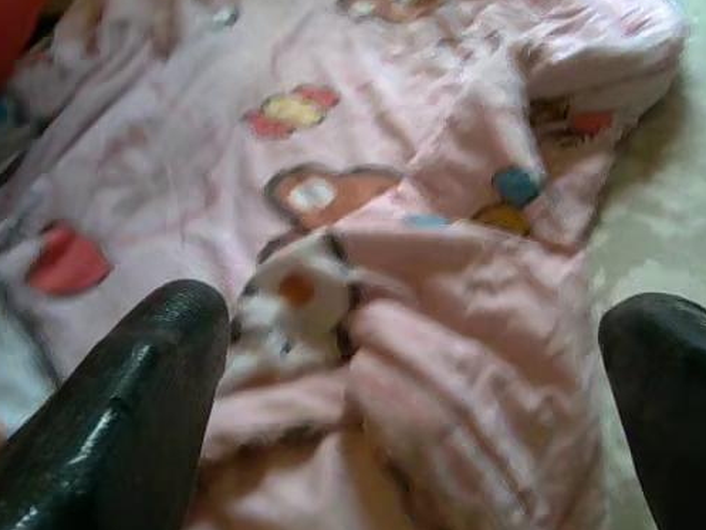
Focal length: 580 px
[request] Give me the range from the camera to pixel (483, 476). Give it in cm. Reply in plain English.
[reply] The distance between the camera and pixel (483, 476) comes out to 25.9 centimeters.
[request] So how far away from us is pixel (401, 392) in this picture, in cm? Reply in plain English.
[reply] The camera is separated from pixel (401, 392) by 27.5 centimeters.
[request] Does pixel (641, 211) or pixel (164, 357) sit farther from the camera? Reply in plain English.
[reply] Of pixel (641, 211) and pixel (164, 357), the more remote from the camera is pixel (641, 211).
